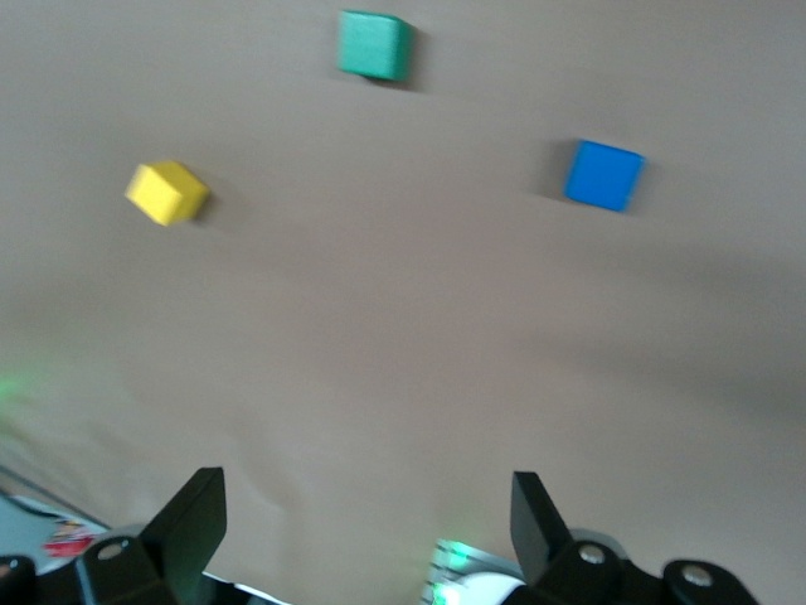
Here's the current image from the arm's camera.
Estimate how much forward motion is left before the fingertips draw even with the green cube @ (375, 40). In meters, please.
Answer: 0.285 meters
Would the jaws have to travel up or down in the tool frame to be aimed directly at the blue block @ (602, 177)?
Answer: Up
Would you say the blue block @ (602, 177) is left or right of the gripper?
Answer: Right
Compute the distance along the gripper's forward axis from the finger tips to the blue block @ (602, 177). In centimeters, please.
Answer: 26.8 centimeters
